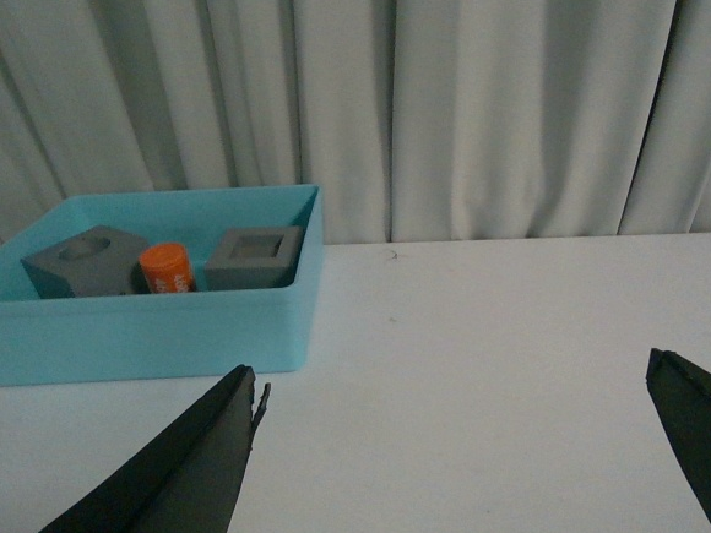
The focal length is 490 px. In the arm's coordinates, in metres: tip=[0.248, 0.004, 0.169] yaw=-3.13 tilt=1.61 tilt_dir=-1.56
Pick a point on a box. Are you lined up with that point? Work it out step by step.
Box: pixel (91, 348)
Spot straight below the gripper: below the picture
Gap right in the picture: about -0.292 m
Gap up in the picture: about 0.274 m
Picture right, in the arm's axes = (cos(yaw), sin(yaw)) = (cos(-3.13), sin(-3.13)) = (-1.000, -0.012)
Picture up, in the arm's axes = (-sin(yaw), cos(yaw)) = (0.012, -1.000)
Move = gap right * picture right + gap up * picture up = -0.292 * (-1.000, -0.012) + 0.274 * (0.012, -1.000) = (0.295, -0.270) m
Target = tip + move = (0.248, 0.004) + (0.295, -0.270) = (0.543, -0.266) m
Length of the move = sqrt(0.295^2 + (-0.270)^2) = 0.400 m
Lined up (within 0.02 m)? 0.400 >= 0.02, so no
